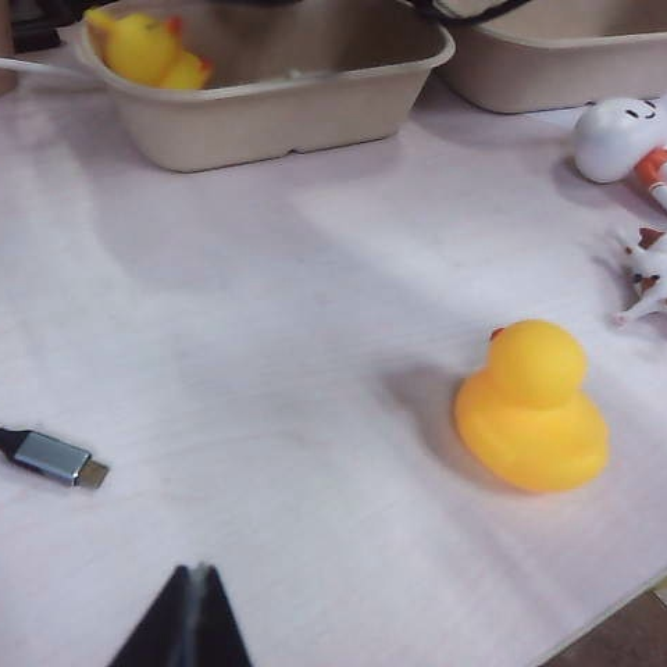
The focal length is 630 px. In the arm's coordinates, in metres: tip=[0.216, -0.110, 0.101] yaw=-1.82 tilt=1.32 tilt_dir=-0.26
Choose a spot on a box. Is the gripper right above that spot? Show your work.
Box: at (263, 132)
Where the gripper would land: below the picture
Error right in the picture ~ 0.009 m
Error up in the picture ~ 0.246 m
Picture right, in the arm's axes = (cos(yaw), sin(yaw)) = (cos(-1.82), sin(-1.82)) = (-0.247, -0.969)
Picture up, in the arm's axes = (-sin(yaw), cos(yaw)) = (0.969, -0.247)
Move = error right * picture right + error up * picture up = 0.009 * (-0.247, -0.969) + 0.246 * (0.969, -0.247) = (0.236, -0.069) m
New position = tip + move = (0.216, -0.110) + (0.236, -0.069) = (0.452, -0.179) m
Distance to move = sqrt(0.236**2 + (-0.069)**2) = 0.246 m
Lined up (within 0.02 m)? 0.246 >= 0.02, so no
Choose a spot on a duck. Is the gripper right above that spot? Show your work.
Duck: at (149, 49)
Where the gripper would land: below the picture
Error right in the picture ~ -0.049 m
Error up in the picture ~ 0.277 m
Picture right, in the arm's axes = (cos(yaw), sin(yaw)) = (cos(-1.82), sin(-1.82)) = (-0.247, -0.969)
Picture up, in the arm's axes = (-sin(yaw), cos(yaw)) = (0.969, -0.247)
Move = error right * picture right + error up * picture up = -0.049 * (-0.247, -0.969) + 0.277 * (0.969, -0.247) = (0.281, -0.021) m
New position = tip + move = (0.216, -0.110) + (0.281, -0.021) = (0.497, -0.131) m
Distance to move = sqrt(0.281**2 + (-0.021)**2) = 0.282 m
Lined up (within 0.02 m)? 0.282 >= 0.02, so no
